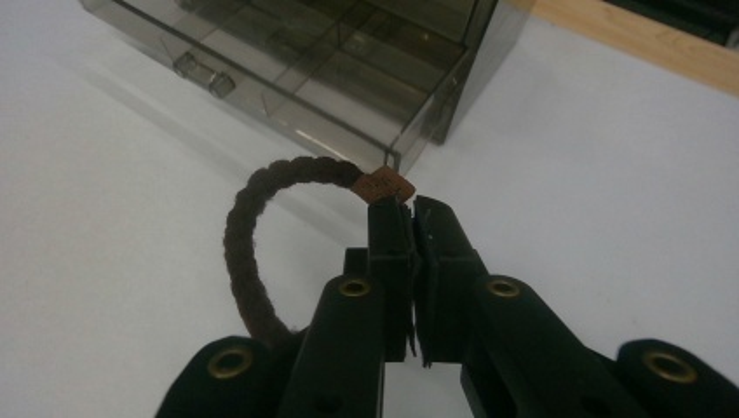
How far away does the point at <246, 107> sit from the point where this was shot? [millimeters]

249 millimeters

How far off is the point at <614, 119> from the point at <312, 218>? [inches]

8.7 inches

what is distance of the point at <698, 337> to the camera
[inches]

7.6 inches

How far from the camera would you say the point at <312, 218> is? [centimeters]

21.2 centimeters

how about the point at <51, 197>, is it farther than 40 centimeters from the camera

no

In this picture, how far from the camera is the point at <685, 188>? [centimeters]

23.8 centimeters

